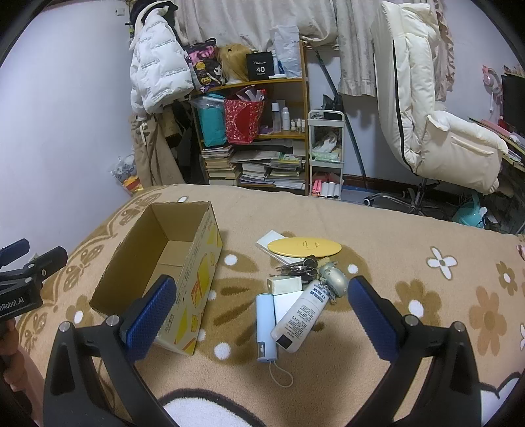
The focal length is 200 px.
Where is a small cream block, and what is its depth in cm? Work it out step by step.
Location: (284, 285)
Endpoints: (268, 286), (301, 281)
Size in pixels = sqrt((301 - 268)^2 + (286 - 281)^2) = 33 px
True size: about 5.4 cm
Distance = focal length * true size / size in pixels = 200 * 5.4 / 33 = 32.7 cm
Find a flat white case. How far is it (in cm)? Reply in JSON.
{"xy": [264, 239], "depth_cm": 41.5}
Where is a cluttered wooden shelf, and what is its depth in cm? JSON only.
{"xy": [262, 131], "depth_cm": 110.6}
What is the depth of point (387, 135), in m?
0.69
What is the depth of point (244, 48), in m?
0.86
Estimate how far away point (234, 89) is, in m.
0.97
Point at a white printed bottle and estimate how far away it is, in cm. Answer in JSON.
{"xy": [304, 317], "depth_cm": 24.2}
